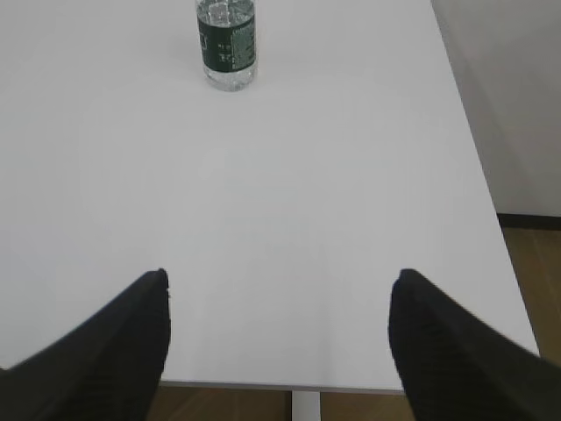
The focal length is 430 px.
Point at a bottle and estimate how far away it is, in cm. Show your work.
Location: (226, 45)
Edges: (200, 46), (255, 44)
Span in pixels = √((255 - 200)² + (46 - 44)²) = 55 px
Physical span ≈ 6.0 cm
Distance from the camera = focal length × physical span / span in pixels = 430 × 6.0 / 55 = 46.9 cm
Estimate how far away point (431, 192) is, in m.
0.43
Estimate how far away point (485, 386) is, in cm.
7.9
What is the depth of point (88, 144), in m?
0.45
